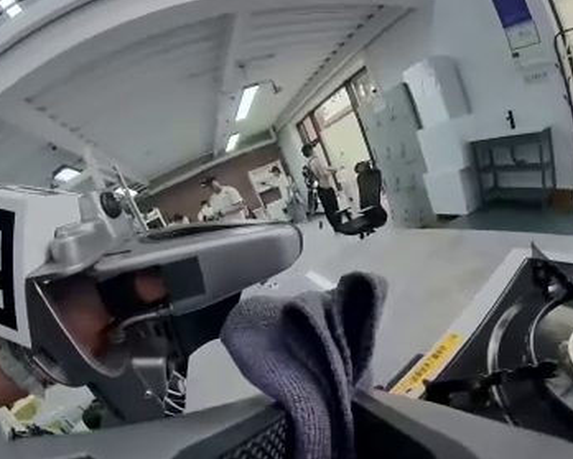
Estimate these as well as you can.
Operator: Tell me how far into the scene the point at (214, 79) sits, measured from the camera.
Robot: Maybe 3.0 meters.
Operator: Tell me how far into the scene the point at (221, 134) sits, measured from the camera.
Robot: Maybe 5.1 meters.
Operator: Tell me how far into the scene the point at (545, 323) sits, measured from the camera.
Robot: Maybe 0.1 meters.
Operator: Tell me how far into the scene the point at (254, 51) sits, measured from the camera.
Robot: Maybe 2.7 meters.
